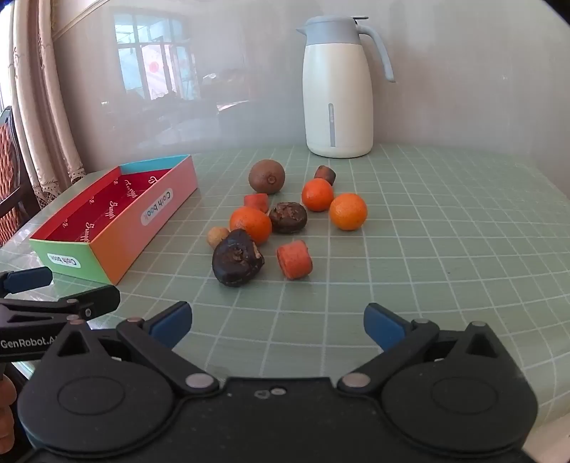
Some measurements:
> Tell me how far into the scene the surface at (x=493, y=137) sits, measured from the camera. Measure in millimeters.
434
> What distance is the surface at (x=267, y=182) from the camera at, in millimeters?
331
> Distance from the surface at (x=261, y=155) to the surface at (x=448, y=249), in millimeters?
382
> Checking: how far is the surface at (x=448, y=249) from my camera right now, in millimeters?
228
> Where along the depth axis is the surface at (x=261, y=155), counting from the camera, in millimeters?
499
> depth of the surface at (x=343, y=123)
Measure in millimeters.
400
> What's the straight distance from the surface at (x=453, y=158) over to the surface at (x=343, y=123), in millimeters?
234
